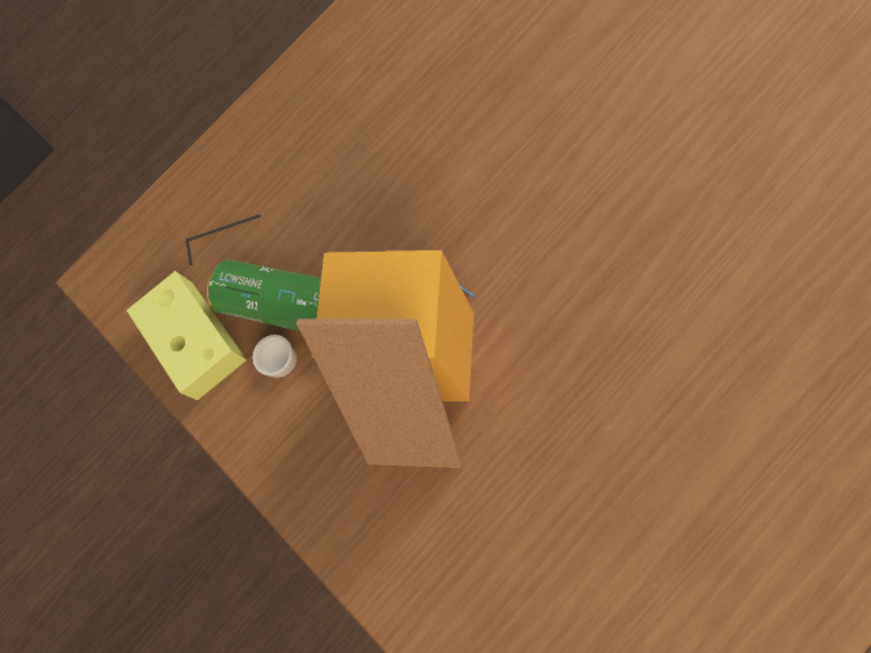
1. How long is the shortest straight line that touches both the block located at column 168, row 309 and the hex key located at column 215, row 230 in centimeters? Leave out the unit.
2.0
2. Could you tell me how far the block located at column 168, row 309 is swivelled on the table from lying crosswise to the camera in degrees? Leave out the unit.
52
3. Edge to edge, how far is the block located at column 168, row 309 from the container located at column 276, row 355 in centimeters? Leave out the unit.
1.5
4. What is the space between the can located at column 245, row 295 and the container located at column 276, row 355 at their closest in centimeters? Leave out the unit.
0.8
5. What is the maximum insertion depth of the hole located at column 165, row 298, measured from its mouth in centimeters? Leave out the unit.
0.4
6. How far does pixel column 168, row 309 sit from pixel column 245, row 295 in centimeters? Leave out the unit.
9.0
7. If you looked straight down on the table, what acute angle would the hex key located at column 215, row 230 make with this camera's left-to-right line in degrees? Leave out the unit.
14
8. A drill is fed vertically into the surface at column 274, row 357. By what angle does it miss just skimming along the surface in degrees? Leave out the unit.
90
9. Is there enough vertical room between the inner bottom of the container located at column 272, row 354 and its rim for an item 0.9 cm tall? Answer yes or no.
Yes.
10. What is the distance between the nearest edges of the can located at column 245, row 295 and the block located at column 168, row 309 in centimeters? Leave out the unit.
0.7
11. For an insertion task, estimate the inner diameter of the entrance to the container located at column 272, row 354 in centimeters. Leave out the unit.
3.5
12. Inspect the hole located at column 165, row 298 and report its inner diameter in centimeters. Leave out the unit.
1.9
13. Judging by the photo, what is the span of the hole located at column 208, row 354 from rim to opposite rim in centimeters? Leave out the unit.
1.2
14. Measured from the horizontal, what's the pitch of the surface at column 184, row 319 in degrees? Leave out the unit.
0
